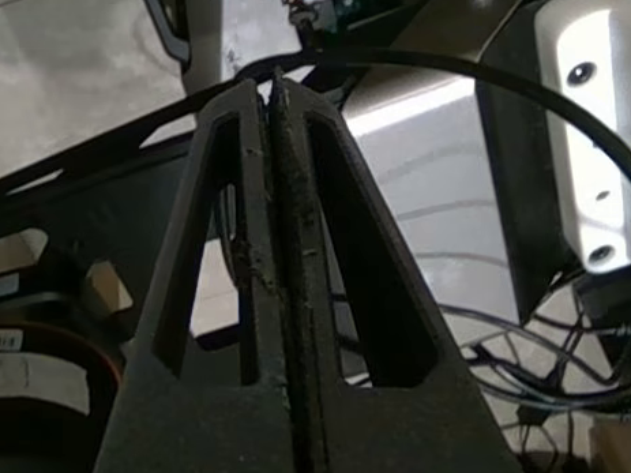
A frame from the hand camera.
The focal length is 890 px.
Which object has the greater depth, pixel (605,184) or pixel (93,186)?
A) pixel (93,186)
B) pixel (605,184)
B) pixel (605,184)

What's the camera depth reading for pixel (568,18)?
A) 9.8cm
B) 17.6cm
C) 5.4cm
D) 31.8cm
D) 31.8cm

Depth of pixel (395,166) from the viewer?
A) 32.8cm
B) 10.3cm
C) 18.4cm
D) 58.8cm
A) 32.8cm

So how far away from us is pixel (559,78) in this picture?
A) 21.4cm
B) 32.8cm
B) 32.8cm

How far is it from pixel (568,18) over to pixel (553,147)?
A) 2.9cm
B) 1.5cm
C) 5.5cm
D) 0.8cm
C) 5.5cm

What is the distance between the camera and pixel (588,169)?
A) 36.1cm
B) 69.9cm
A) 36.1cm

